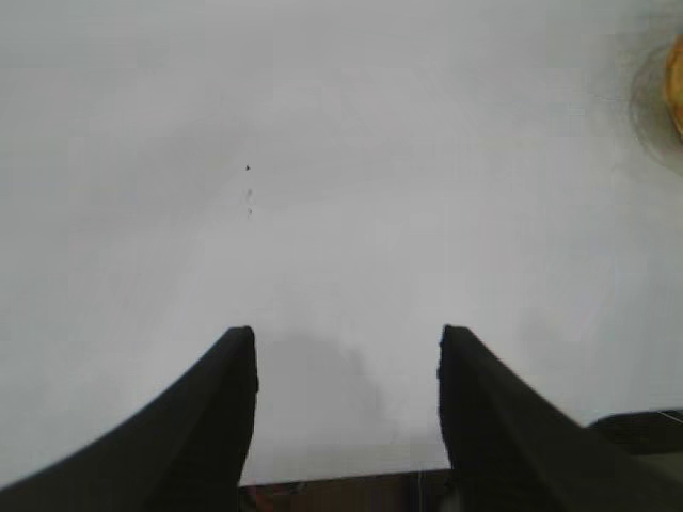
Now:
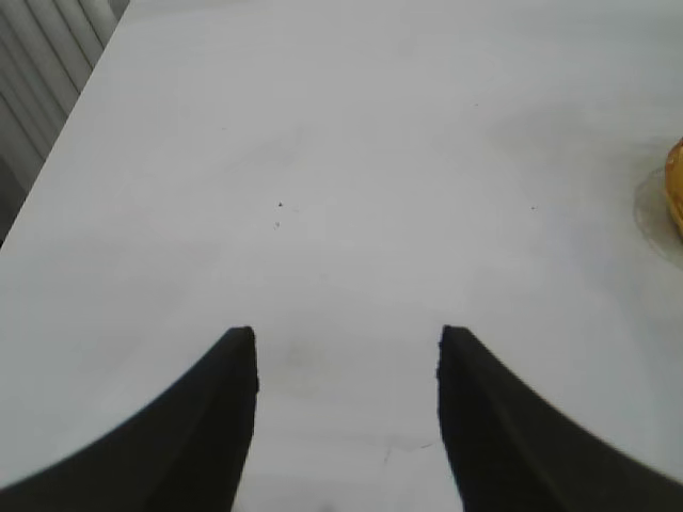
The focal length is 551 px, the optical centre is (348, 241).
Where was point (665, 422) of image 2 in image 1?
[658, 356]
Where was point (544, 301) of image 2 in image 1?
[532, 237]
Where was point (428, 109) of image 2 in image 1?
out of view
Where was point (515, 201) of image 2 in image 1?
[495, 114]
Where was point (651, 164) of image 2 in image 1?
[650, 40]
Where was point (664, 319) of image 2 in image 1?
[659, 240]
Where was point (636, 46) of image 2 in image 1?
out of view
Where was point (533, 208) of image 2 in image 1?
[515, 121]
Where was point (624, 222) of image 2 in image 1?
[618, 125]
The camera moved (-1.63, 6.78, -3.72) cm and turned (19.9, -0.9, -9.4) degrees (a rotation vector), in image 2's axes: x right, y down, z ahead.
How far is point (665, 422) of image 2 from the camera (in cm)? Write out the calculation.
In image 1: (658, 356)
Lens distortion: small
With the camera's turn undone = (658, 356) rotated by (-19.9, 0.9, 9.4) degrees = (679, 646)
Disparity in y = 646 − 422 = 224 px
Pixels from centre = 646 − 241 = 405 px
Depth = (focal length × move down − pixels from centre × move ahead) / disparity = (551 × 6.78 − 405 × (-3.72)) / 224 = (3735.78 − (-1506.6)) / 224 = 5242.38 / 224 = 23.4 cm
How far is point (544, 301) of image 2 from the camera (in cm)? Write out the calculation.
In image 1: (532, 237)
Lens distortion: small
With the camera's turn undone = (532, 237) rotated by (-19.9, 0.9, 9.4) degrees = (537, 470)
Disparity in y = 470 − 301 = 169 px
Pixels from centre = 470 − 241 = 229 px
Depth = (focal length × move down − pixels from centre × move ahead) / disparity = (551 × 6.78 − 229 × (-3.72)) / 169 = (3735.78 − (-851.88)) / 169 = 4587.66 / 169 = 27.1 cm
